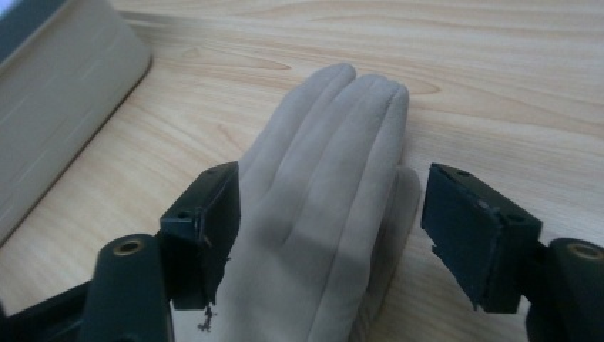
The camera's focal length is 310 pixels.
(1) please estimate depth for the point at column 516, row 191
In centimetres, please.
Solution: Approx. 13.0 centimetres.
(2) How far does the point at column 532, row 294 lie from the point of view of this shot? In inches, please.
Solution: Approx. 2.6 inches.
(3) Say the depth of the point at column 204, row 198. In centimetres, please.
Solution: Approx. 7.7 centimetres.
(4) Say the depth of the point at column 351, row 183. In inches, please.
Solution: Approx. 3.9 inches.
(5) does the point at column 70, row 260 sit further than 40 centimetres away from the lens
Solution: No.
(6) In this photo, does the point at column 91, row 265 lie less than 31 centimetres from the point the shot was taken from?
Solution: Yes.
